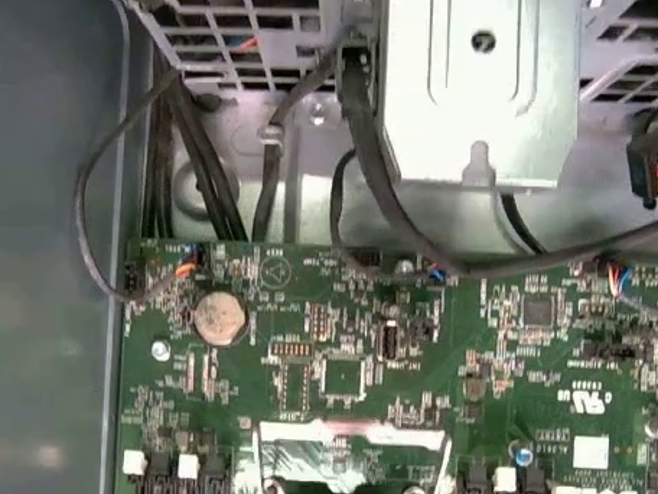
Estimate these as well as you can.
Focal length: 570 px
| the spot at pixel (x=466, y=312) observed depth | 0.223 m |
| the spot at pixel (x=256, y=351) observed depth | 0.222 m |
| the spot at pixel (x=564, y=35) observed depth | 0.147 m |
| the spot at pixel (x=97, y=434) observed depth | 0.207 m |
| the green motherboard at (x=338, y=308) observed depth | 0.223 m |
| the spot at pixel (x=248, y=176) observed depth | 0.247 m |
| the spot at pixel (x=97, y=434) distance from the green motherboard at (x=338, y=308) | 0.103 m |
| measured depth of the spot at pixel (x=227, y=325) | 0.217 m |
